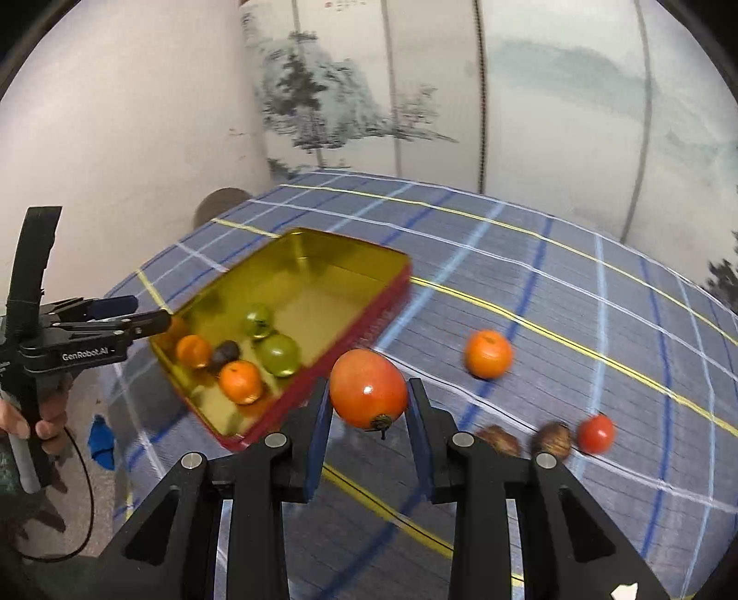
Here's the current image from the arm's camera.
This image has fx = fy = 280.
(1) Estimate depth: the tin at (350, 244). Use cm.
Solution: roughly 31.7 cm
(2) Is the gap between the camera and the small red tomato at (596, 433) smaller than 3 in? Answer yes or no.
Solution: no
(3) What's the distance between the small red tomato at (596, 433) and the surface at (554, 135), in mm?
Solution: roughly 797 mm
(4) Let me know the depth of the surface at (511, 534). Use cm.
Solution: roughly 12.7 cm
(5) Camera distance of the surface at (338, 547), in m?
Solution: roughly 0.135 m
